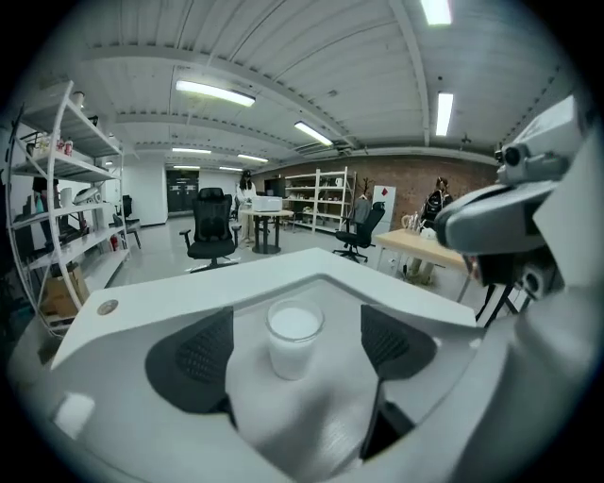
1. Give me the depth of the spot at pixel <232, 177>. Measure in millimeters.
4983 mm
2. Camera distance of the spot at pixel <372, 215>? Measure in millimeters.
1913 mm
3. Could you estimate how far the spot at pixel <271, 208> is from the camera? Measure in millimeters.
2004 mm
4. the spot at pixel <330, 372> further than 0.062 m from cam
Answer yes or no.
Yes
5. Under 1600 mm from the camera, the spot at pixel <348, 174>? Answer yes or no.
No
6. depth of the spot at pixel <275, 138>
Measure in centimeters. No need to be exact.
319 cm
